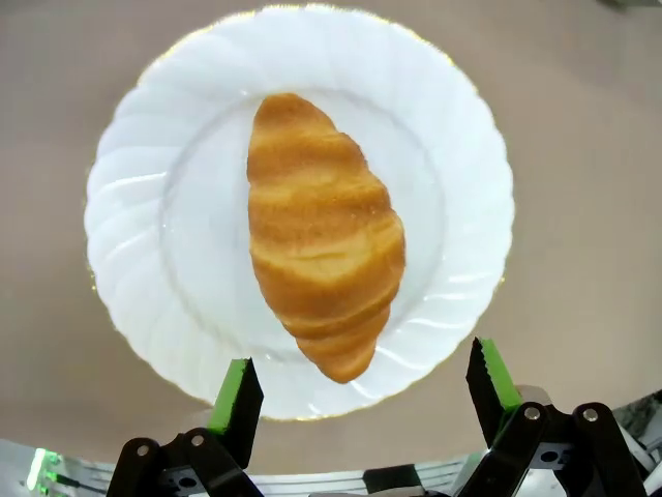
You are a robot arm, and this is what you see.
Input: how about the spot at pixel [116, 392], is it farther than 3.5 inches from the camera
Output: yes
Input: For this image, is the spot at pixel [517, 443] less than 6 inches away from the camera?
Output: yes
Input: Please determine whether the spot at pixel [156, 350] is closer to the camera than the spot at pixel [384, 44].
Output: no
Input: Give me the depth of the spot at pixel [359, 168]. A rough figure will do. Answer in a sentence.
Output: The estimated depth of the spot at pixel [359, 168] from the camera is 6 inches.
Input: What is the Euclidean distance between the spot at pixel [570, 32] and the spot at pixel [359, 168]? A rough figure will do. Answer in a sentence.
Output: In the real scene, the spot at pixel [570, 32] and the spot at pixel [359, 168] are separated by 7 inches, point to point.
Input: Please compute the straight-line distance between the spot at pixel [116, 392] and the spot at pixel [181, 158]. A rough figure will do. Answer in a sentence.
Output: The 3D distance between the spot at pixel [116, 392] and the spot at pixel [181, 158] comes to 6 inches.
Input: Checking: how far is the spot at pixel [570, 32] from my camera right now? A rough figure will do. Answer in a sentence.
Output: From where the picture was taken, the spot at pixel [570, 32] is about 7 inches away.
Input: I'd like to know the distance between the spot at pixel [384, 44] and the spot at pixel [517, 443]. A rough figure will do. Answer in a sentence.
Output: Between the spot at pixel [384, 44] and the spot at pixel [517, 443], the distance is 6 inches.
